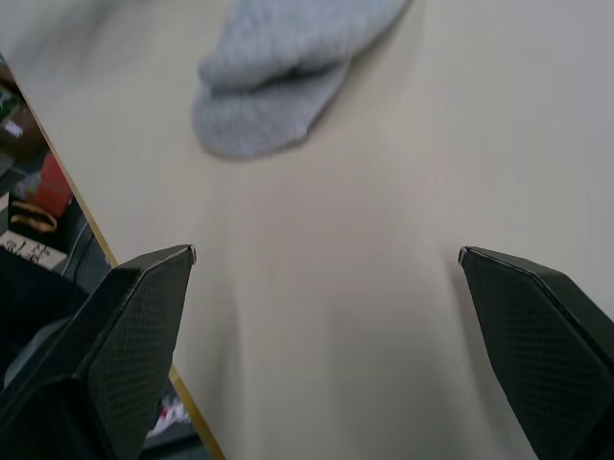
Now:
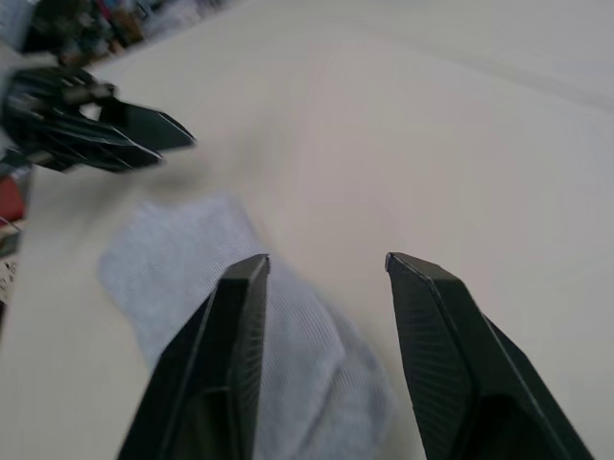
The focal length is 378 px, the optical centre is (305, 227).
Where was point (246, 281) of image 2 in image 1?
on the gripper
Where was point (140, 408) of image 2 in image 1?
on the gripper
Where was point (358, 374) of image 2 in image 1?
[396, 15]
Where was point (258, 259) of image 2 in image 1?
on the gripper
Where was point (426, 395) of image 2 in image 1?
on the gripper
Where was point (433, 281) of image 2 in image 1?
on the gripper
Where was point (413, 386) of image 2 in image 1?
on the gripper
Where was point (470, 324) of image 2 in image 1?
on the gripper
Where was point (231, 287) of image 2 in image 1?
on the gripper
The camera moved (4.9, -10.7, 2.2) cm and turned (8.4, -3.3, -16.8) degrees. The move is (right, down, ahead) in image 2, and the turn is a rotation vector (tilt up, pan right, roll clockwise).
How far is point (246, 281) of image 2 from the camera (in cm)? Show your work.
In image 1: it moves with the camera, so can't triangulate
Depth by eye ≈ 7.7 cm
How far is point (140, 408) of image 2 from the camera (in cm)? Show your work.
In image 1: it moves with the camera, so can't triangulate
Depth by eye ≈ 5.8 cm
